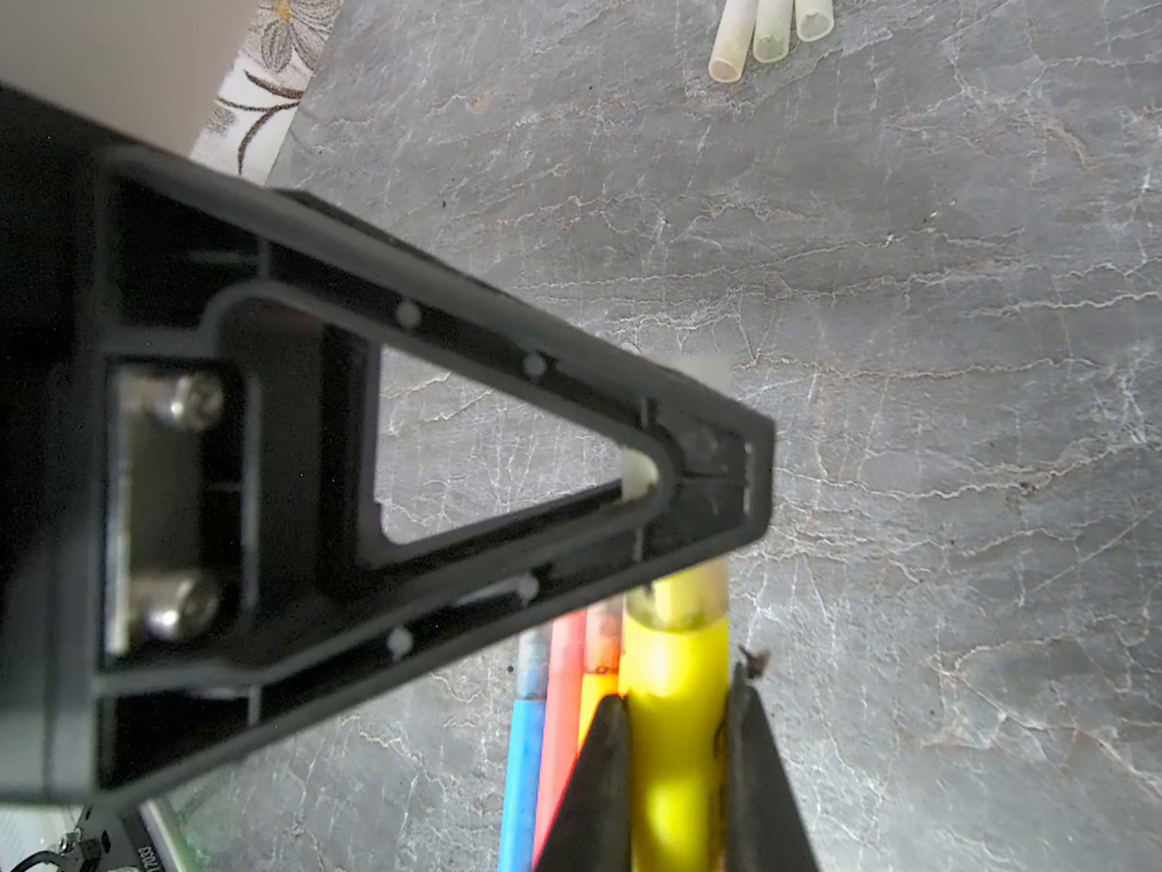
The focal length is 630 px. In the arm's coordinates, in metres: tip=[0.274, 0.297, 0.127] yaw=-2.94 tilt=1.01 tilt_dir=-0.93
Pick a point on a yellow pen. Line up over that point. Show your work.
Yellow pen: pixel (678, 706)
Spot straight below the gripper: (667, 732)
Gap right in the picture ≈ 0.008 m
Gap up in the picture ≈ 0.003 m
Picture right, in the arm's axes = (cos(yaw), sin(yaw)) = (cos(-2.94), sin(-2.94)) = (-0.980, -0.200)
Picture up, in the arm's axes = (-sin(yaw), cos(yaw)) = (0.200, -0.980)
Move = gap right · picture right + gap up · picture up = 0.008 · (-0.980, -0.200) + 0.003 · (0.200, -0.980) = (-0.007, -0.005) m
Goal = tip + move = (0.274, 0.297) + (-0.007, -0.005) = (0.267, 0.292) m
Distance to move = √((-0.007)² + (-0.005)²) = 0.009 m
Already lined up (within 0.02 m)? 0.009 < 0.02, so yes
